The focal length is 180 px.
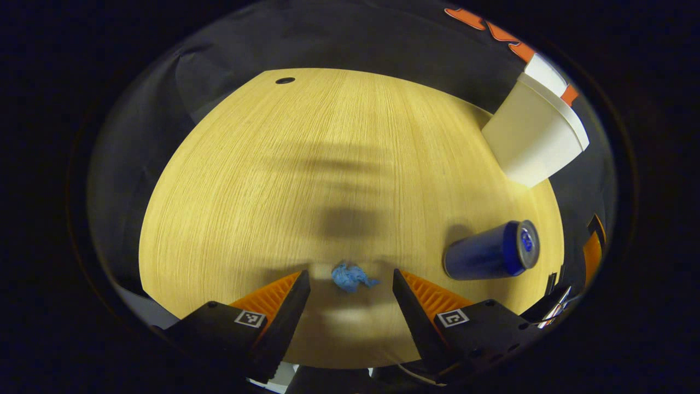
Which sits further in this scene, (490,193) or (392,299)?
(490,193)

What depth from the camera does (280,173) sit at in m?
0.205

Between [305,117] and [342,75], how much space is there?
24.0 cm

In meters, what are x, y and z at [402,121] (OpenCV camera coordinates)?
(0.097, -0.165, 0.277)

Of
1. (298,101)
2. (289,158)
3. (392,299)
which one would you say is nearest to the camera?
(392,299)

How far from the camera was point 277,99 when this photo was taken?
27.7 cm

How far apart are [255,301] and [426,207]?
8.35 inches

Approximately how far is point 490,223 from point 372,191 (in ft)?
0.695

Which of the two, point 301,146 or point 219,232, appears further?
point 301,146

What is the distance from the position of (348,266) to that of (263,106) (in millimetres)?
343

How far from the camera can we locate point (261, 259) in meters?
0.160

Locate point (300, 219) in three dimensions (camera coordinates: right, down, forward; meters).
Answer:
(-0.053, 0.022, 0.183)

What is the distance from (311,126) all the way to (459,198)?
0.843ft

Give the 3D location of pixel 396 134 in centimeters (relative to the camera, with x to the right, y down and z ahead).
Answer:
(7.6, -12.3, 25.8)

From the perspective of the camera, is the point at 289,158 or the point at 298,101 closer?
the point at 289,158

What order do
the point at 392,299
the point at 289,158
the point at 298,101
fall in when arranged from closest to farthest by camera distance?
the point at 392,299, the point at 289,158, the point at 298,101

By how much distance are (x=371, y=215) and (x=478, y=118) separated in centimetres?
48.9

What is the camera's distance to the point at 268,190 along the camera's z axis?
0.634ft

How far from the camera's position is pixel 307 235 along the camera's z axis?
17.7 centimetres

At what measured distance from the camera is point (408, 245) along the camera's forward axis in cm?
18.5

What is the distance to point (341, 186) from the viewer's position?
20.6cm

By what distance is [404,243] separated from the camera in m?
0.186

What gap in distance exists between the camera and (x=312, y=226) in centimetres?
18.2
